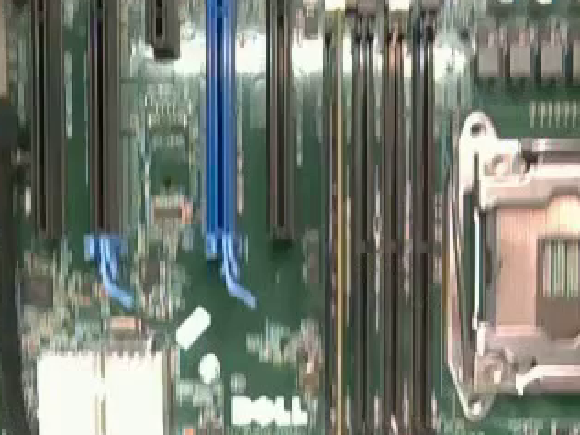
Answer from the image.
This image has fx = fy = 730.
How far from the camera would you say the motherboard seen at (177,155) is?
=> Close to 256 millimetres.
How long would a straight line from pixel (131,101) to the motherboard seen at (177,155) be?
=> I get 25 millimetres.
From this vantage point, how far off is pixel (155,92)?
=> It's about 258 millimetres away.
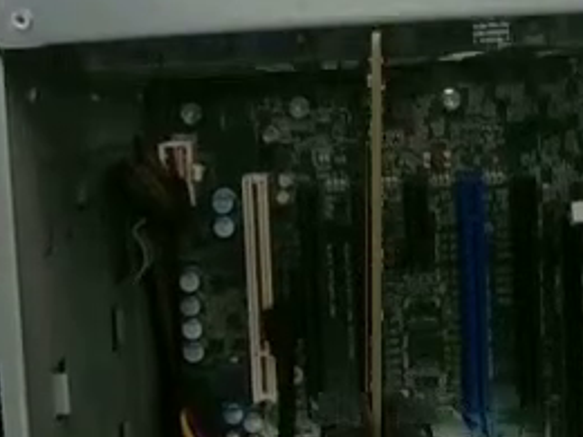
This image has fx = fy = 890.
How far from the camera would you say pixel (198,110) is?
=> Close to 341 millimetres.
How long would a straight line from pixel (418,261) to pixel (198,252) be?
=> I get 86 millimetres.
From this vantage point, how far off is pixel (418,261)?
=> It's about 346 millimetres away.
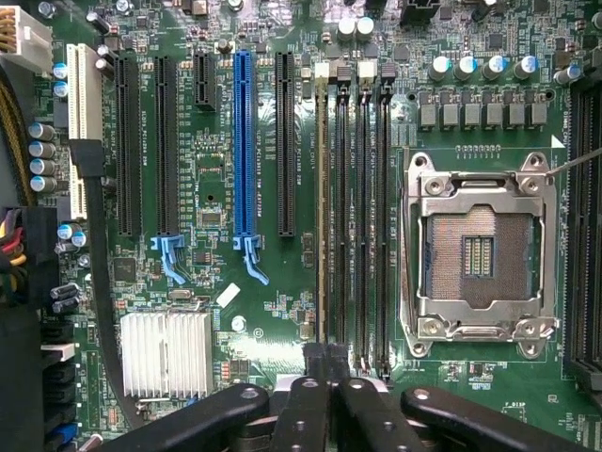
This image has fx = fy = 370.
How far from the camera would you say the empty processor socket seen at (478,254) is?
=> Close to 184 millimetres.
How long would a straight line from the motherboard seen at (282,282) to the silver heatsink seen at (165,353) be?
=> I get 70 millimetres.
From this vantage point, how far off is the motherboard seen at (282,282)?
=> It's about 192 millimetres away.
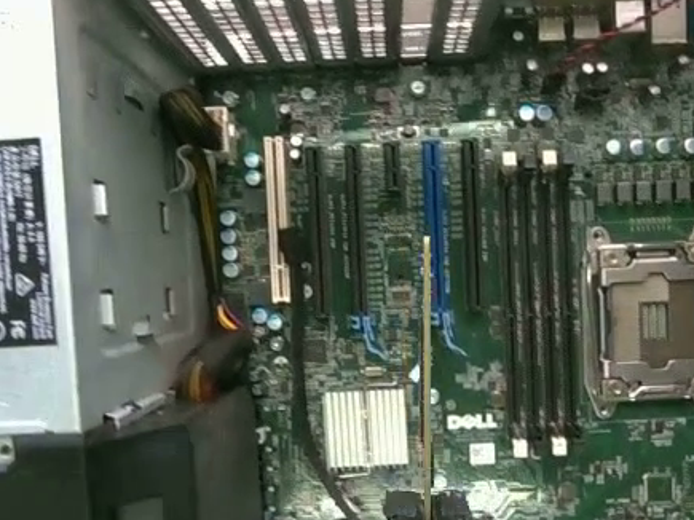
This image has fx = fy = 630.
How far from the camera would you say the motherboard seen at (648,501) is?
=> Close to 323 millimetres.
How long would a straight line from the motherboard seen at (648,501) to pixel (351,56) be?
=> I get 286 millimetres.
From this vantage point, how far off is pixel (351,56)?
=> It's about 329 millimetres away.
